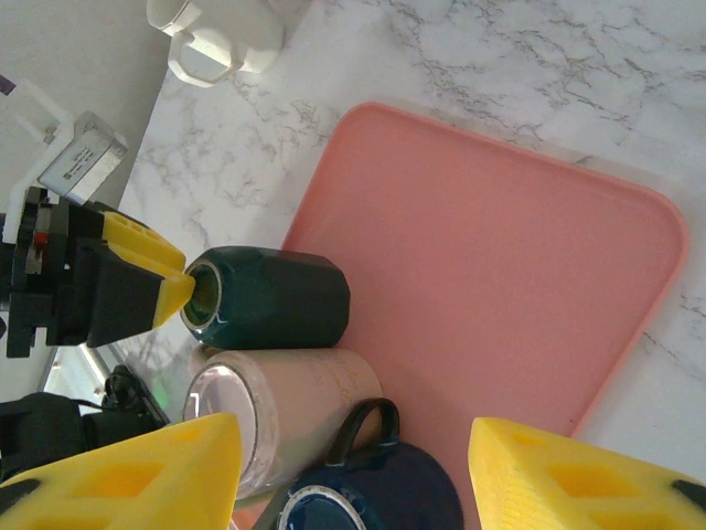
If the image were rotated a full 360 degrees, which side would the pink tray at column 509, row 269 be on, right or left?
right
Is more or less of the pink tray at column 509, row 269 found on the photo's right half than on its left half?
more
